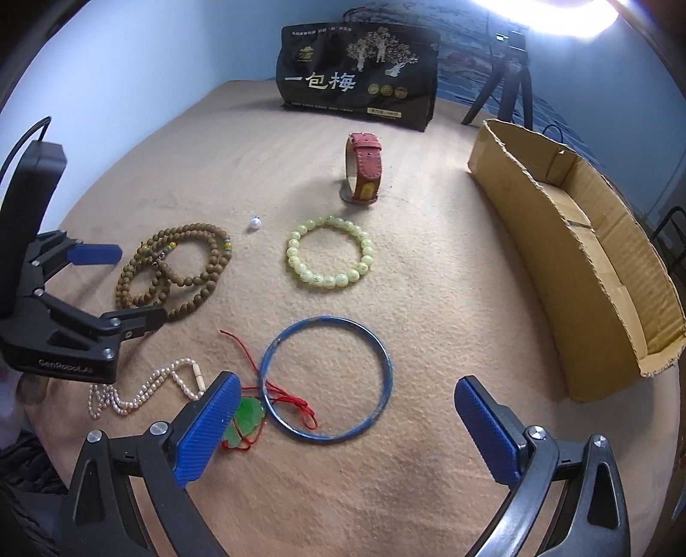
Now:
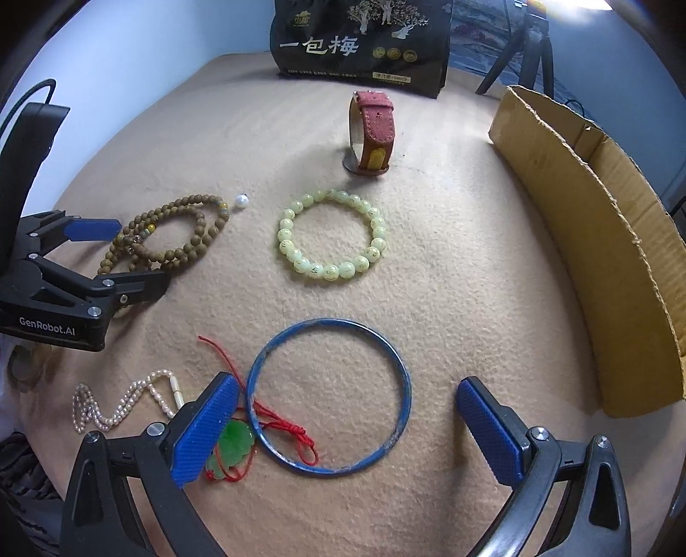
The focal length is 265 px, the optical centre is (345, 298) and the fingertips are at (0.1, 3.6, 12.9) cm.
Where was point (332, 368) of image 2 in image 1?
[329, 354]
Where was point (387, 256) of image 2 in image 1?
[374, 269]
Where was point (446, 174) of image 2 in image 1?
[426, 202]
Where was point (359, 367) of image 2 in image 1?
[350, 354]
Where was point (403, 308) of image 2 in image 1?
[386, 309]
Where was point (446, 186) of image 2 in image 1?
[425, 212]
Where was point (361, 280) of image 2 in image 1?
[353, 288]
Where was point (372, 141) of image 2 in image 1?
[364, 177]
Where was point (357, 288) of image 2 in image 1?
[350, 294]
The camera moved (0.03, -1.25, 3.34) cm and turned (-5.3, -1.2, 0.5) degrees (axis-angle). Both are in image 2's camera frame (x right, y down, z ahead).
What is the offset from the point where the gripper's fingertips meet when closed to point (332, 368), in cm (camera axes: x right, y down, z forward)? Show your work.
Same point in image 1: (329, 354)
Lens distortion: small
With the camera's turn undone = (329, 354) rotated by (5.3, 1.2, -0.5) degrees = (335, 329)
Disparity in y = 329 - 368 = -39 px
Pixels from centre = 329 - 298 = 31 px
Depth = (focal length * move down - pixels from centre * move ahead) / disparity = (265 * (-1.25) - 31 * 3.34) / (-39) = (-331.25 - 103.54) / (-39) = -434.79 / (-39) = 11.1 cm
Right of the camera = (x - centre x) * depth / focal length = (332 - 345) * 11.1 / 265 = -0.5 cm
Down from the camera = (y - centre y) * depth / focal length = (368 - 298) * 11.1 / 265 = 2.9 cm
Offset = (right, down, depth) - fingertips = (-0.5, 2.9, 11.1) - (0.1, 3.6, 12.9) = (-0.6, -0.7, -1.8) cm
Would closing now pinch that exact spot? maybe
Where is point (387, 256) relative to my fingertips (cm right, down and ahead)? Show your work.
Same point in image 1: (374, 269)
Lens distortion: too large to triangulate
Estimated depth: about 13.4 cm
Right of the camera = (x - centre x) * depth / focal length = (387 - 345) * 13.4 / 265 = 2.1 cm
Down from the camera = (y - centre y) * depth / focal length = (256 - 298) * 13.4 / 265 = -2.1 cm
Offset = (right, down, depth) - fingertips = (2.1, -2.1, 13.4) - (0.1, 3.6, 12.9) = (2.0, -5.7, 0.5) cm
Would closing now pinch that exact spot? no
